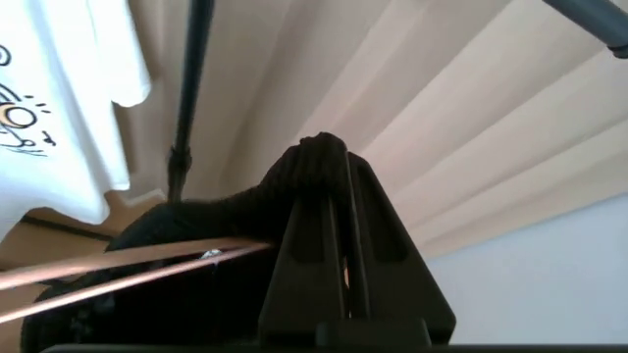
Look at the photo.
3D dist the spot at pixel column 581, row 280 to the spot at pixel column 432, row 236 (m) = 0.430
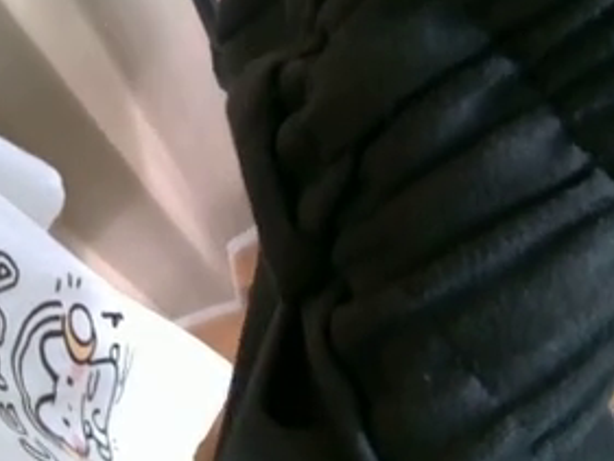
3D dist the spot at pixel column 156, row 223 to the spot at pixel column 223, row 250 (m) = 0.293
